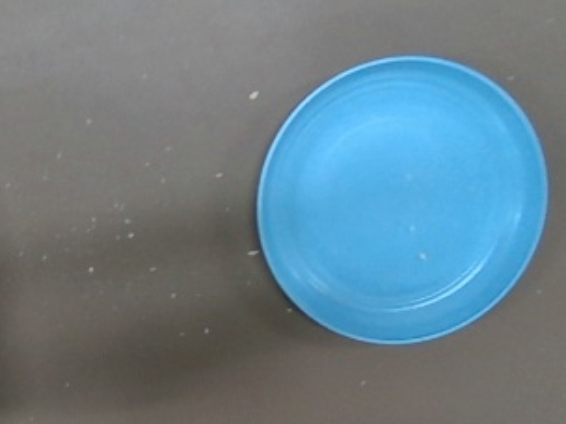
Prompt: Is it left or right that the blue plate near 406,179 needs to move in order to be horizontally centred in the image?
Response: left

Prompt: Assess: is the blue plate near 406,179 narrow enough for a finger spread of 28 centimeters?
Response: yes

